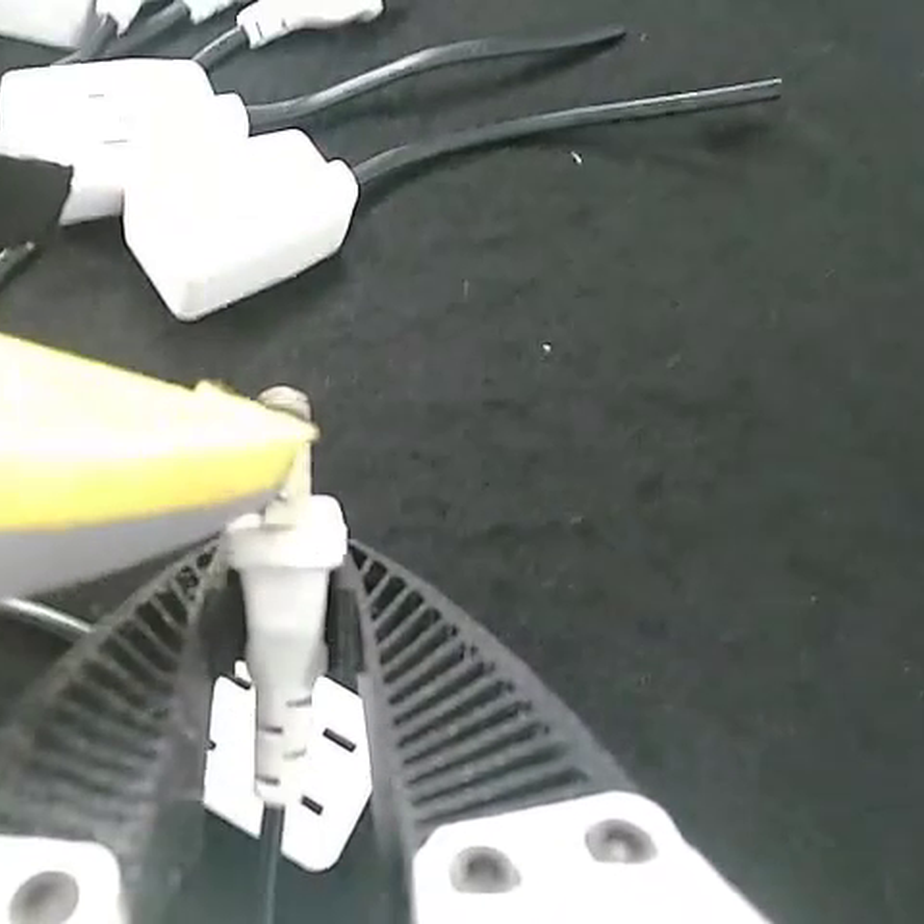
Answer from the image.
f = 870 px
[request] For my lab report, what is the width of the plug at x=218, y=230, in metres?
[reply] 0.034 m
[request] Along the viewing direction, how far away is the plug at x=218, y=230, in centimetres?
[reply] 19.2 cm
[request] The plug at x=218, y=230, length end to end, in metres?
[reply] 0.053 m
